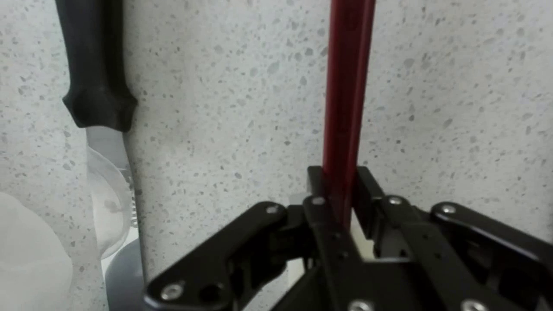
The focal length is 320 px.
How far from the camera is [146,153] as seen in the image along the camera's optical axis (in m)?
0.183

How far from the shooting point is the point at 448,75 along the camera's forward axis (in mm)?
161

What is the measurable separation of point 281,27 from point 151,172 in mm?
110

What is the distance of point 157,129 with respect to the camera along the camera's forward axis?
7.00 inches

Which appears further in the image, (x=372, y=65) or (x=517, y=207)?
(x=517, y=207)

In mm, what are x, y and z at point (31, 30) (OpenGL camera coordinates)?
(-127, 65, -163)

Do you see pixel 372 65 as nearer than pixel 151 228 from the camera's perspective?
Yes

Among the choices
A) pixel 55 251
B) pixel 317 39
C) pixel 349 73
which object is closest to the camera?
pixel 349 73

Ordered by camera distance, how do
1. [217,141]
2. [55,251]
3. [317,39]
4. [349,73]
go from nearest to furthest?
[349,73]
[317,39]
[217,141]
[55,251]

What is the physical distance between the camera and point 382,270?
3.66 inches

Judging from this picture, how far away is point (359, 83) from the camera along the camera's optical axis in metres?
0.135

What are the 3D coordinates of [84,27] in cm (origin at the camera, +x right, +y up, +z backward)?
(-8.9, 5.9, -14.5)

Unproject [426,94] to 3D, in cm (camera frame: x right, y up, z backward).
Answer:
(7.7, 3.2, -16.5)

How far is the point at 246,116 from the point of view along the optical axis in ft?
0.568

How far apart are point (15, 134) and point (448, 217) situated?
226 millimetres

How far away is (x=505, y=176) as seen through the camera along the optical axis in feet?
0.582

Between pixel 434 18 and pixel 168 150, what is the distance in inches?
6.10

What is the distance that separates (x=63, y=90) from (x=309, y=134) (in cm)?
13.7

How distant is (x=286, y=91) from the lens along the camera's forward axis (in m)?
0.167

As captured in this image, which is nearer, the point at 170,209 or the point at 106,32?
the point at 106,32

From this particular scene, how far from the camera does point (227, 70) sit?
165mm

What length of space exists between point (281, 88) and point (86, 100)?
98 mm

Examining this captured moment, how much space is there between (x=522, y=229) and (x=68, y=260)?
283mm
